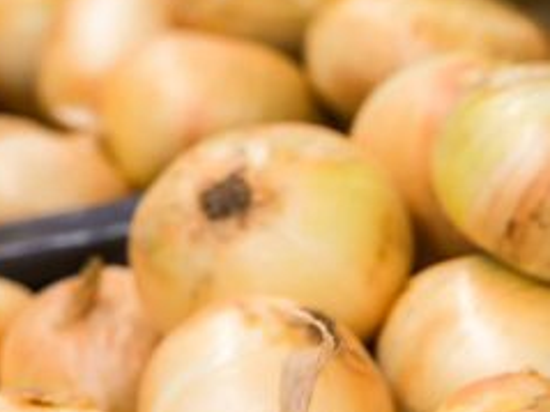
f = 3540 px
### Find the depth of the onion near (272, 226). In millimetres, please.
The onion near (272, 226) sits about 1077 millimetres away.

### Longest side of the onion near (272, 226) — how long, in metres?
Somewhere around 0.085 metres.

